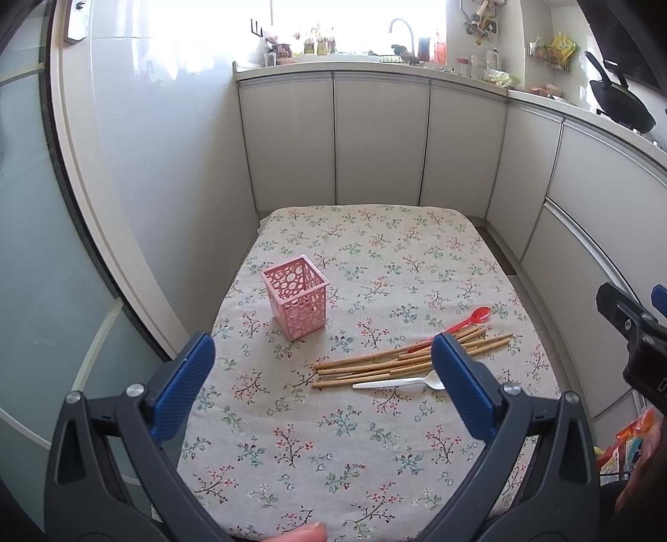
Quick one: depth of the surface at [280, 225] in cm?
Answer: 67 cm
Where along the depth axis is the surface at [312, 158], counting from the camera in cm?
Answer: 102 cm
Length of the straight line joining the surface at [280, 225] and the surface at [360, 315] in cm?
Answer: 35 cm
